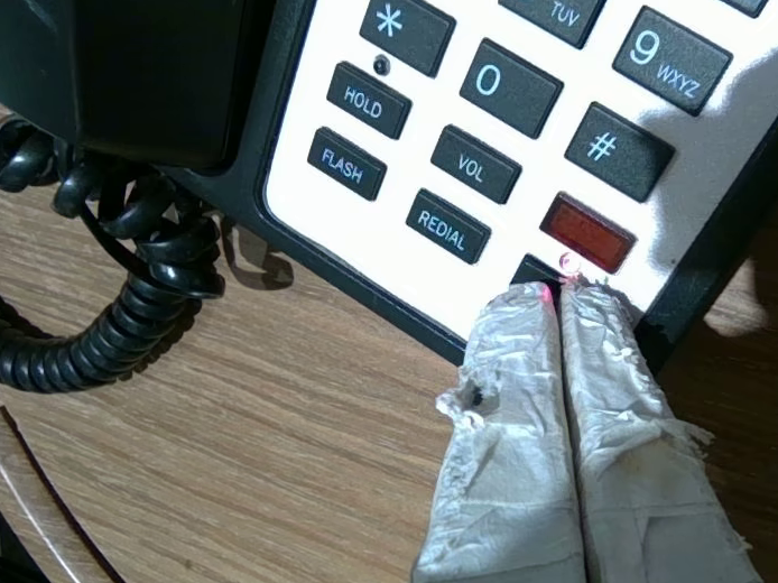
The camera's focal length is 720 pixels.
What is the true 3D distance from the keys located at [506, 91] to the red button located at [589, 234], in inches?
Roughly 1.0 inches
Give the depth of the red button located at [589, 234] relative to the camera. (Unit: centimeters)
Roughly 11.3 centimeters
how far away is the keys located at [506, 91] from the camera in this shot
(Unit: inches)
Roughly 4.3 inches
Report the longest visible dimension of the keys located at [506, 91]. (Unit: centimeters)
Roughly 1.4 centimeters
